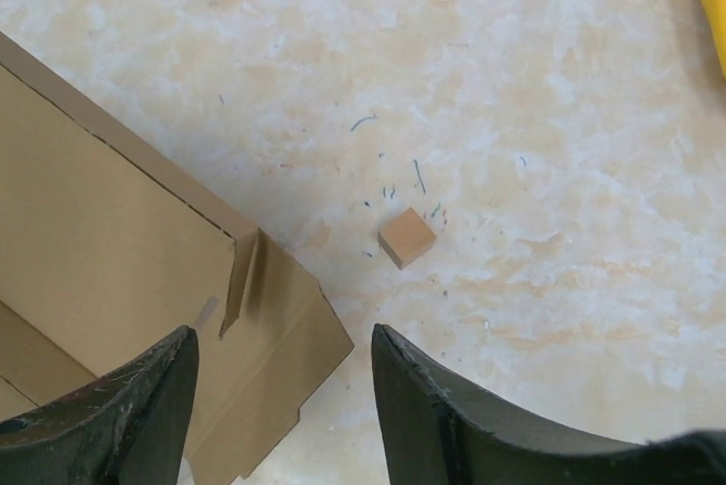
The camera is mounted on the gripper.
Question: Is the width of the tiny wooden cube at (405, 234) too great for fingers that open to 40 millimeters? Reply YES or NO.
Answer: NO

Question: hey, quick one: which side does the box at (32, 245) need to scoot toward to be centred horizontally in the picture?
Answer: right

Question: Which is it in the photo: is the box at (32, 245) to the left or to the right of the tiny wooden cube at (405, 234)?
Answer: left

